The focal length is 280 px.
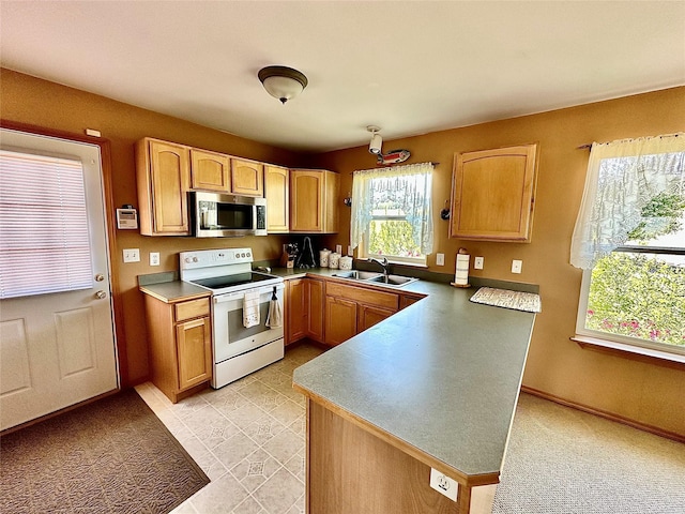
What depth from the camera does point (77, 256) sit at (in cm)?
210

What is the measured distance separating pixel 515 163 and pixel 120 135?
3.14m

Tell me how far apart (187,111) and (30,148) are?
108cm

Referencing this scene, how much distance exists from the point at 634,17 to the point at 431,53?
0.85m

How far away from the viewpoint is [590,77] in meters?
1.73

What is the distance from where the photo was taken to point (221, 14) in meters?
1.25

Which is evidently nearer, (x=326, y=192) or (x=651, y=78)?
(x=651, y=78)

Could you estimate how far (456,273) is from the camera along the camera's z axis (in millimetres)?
2609

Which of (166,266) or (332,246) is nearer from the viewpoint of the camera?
(166,266)

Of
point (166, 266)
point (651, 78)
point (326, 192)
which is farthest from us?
point (326, 192)

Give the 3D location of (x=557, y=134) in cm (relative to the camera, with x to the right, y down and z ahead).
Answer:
(170, -97, 219)

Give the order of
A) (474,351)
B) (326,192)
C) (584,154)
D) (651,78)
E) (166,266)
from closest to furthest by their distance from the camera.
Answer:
(474,351) < (651,78) < (584,154) < (166,266) < (326,192)

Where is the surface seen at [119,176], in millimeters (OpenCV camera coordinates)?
(-1829, -662, 2264)

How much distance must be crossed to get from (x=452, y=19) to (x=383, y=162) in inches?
72.0

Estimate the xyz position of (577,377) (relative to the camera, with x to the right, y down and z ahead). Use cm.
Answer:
(189, 97, 223)

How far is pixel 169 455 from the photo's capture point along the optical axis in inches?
69.1

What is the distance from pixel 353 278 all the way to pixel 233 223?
1.37 metres

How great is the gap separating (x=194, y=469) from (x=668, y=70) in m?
3.68

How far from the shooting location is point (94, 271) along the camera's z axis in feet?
7.20

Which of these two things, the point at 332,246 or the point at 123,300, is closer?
the point at 123,300

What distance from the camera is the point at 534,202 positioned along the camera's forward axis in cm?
228

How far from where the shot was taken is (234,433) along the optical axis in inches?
76.9

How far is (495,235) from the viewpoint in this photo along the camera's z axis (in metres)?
2.25
